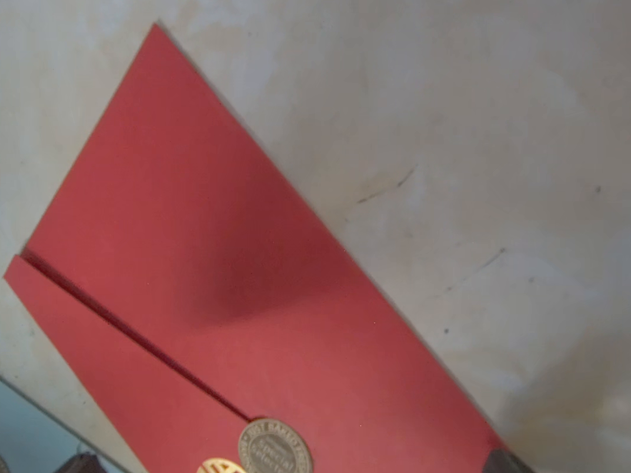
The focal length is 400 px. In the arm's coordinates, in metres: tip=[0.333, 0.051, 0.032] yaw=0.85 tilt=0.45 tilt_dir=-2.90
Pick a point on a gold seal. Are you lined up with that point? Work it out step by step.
Gold seal: at (276, 461)
Where the gripper would land: (324, 409)
Error right in the picture ≈ -0.016 m
Error up in the picture ≈ -0.022 m
Picture right, in the arm's axes = (cos(yaw), sin(yaw)) = (cos(0.85), sin(0.85)) = (0.660, 0.751)
Picture up, in the arm's axes = (-sin(yaw), cos(yaw)) = (-0.751, 0.660)
Move = error right · picture right + error up · picture up = -0.016 · (0.660, 0.751) + (-0.022) · (-0.751, 0.660) = (0.006, -0.027) m
Target = tip + move = (0.333, 0.051) + (0.006, -0.027) = (0.339, 0.024) m
Distance to move = √(0.006² + (-0.027)²) = 0.028 m
Lined up (within 0.02 m)? 0.028 ≥ 0.02, so no
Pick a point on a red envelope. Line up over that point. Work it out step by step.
Red envelope: at (214, 316)
Where the gripper would land: (324, 409)
Error right in the picture ≈ -0.035 m
Error up in the picture ≈ 0.021 m
Picture right, in the arm's axes = (cos(yaw), sin(yaw)) = (cos(0.85), sin(0.85)) = (0.660, 0.751)
Picture up, in the arm's axes = (-sin(yaw), cos(yaw)) = (-0.751, 0.660)
Move = error right · picture right + error up · picture up = -0.035 · (0.660, 0.751) + 0.021 · (-0.751, 0.660) = (-0.039, -0.012) m
Target = tip + move = (0.333, 0.051) + (-0.039, -0.012) = (0.294, 0.039) m
Distance to move = √((-0.039)² + (-0.012)²) = 0.041 m
Already lined up (within 0.02 m)? 0.041 ≥ 0.02, so no
